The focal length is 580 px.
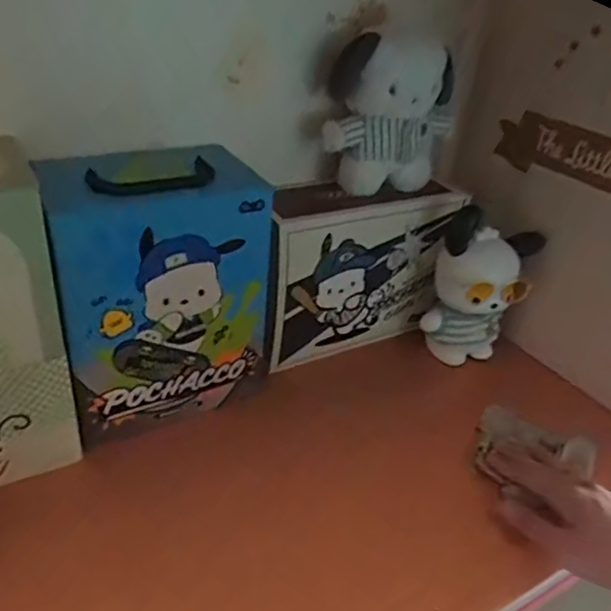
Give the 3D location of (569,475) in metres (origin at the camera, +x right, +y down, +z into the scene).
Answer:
(0.239, 0.154, 0.527)

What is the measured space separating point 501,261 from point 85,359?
455 mm

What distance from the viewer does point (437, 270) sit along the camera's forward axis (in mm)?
699

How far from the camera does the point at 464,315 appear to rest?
68.8 cm

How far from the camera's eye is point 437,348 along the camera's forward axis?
0.727 meters

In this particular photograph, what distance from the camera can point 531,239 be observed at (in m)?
0.664

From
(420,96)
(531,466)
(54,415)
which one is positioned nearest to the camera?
(54,415)

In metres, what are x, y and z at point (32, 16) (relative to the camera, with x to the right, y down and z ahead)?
(-0.354, -0.375, 0.757)

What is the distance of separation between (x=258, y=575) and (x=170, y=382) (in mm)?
197

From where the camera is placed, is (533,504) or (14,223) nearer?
(14,223)

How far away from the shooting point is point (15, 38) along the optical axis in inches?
30.42

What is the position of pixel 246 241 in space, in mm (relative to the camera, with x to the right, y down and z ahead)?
(-54, -59, 537)

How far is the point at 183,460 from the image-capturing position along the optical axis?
0.545 m

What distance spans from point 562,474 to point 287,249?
33.5 centimetres

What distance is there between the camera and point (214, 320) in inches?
21.92

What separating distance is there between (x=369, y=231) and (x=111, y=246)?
27.8 centimetres

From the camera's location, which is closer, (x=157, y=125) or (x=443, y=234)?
(x=443, y=234)

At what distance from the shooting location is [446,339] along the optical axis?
0.714 m

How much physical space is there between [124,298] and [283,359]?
23.9 centimetres

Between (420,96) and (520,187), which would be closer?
(420,96)

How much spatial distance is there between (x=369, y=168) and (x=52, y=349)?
37.3cm

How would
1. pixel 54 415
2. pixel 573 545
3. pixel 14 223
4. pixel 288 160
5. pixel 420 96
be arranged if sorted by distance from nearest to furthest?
1. pixel 14 223
2. pixel 573 545
3. pixel 54 415
4. pixel 420 96
5. pixel 288 160

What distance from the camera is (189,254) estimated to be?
0.507m
